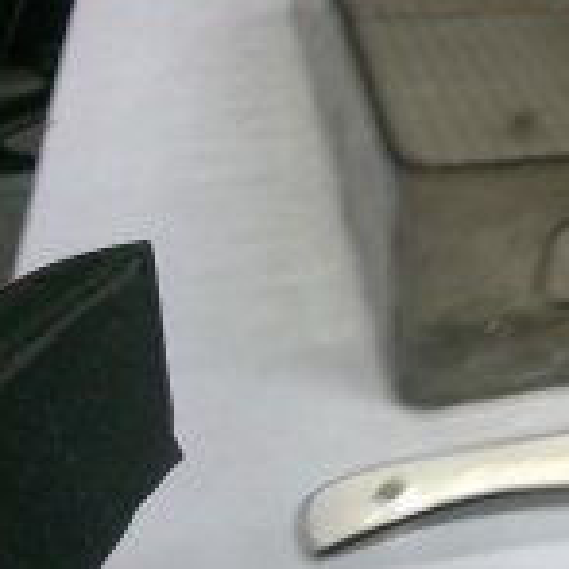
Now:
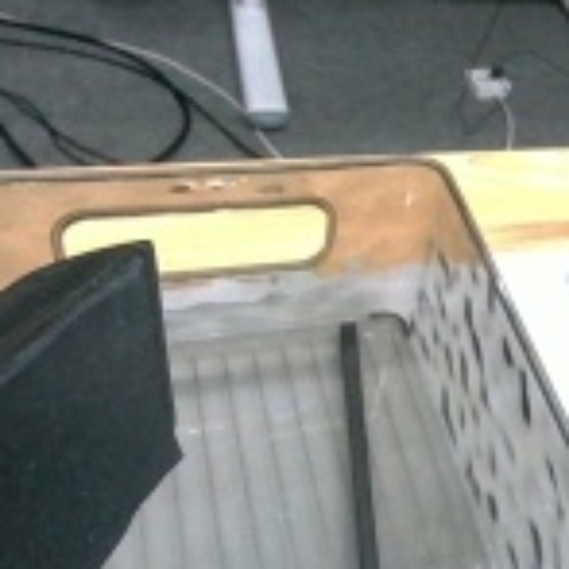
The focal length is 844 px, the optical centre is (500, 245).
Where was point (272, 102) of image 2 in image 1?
hidden
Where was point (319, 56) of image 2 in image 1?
hidden
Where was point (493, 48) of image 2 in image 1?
out of view
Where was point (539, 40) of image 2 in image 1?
out of view
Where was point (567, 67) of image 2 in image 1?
out of view
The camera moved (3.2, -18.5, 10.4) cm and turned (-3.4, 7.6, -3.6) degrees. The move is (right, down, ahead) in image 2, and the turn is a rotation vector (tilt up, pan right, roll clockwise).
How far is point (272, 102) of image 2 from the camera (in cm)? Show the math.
Same point in image 1: hidden, so can't triangulate
Depth by eye ≈ 139.8 cm
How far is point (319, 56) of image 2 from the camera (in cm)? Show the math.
Same point in image 1: hidden, so can't triangulate
Depth by eye ≈ 158.6 cm
